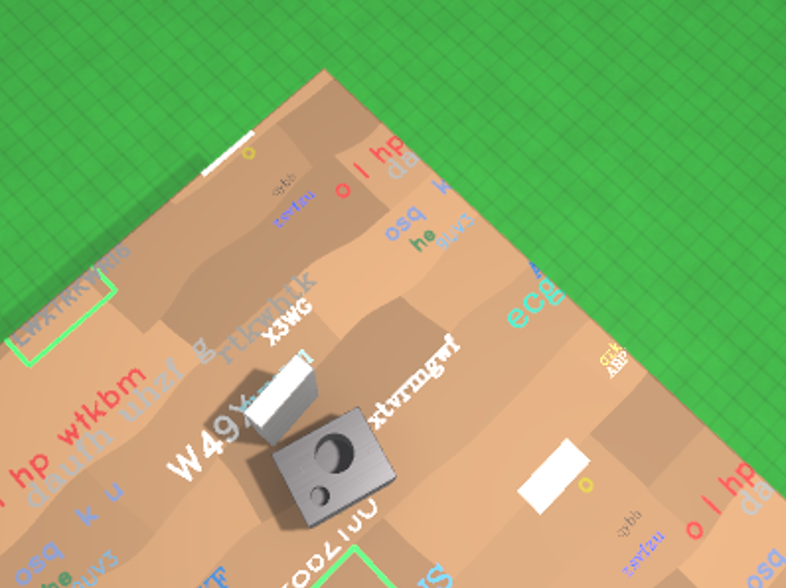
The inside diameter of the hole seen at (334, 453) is 2.5 centimetres.
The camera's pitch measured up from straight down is 15 degrees.
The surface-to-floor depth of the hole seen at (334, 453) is 3.7 centimetres.
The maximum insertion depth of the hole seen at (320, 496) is 1.4 centimetres.
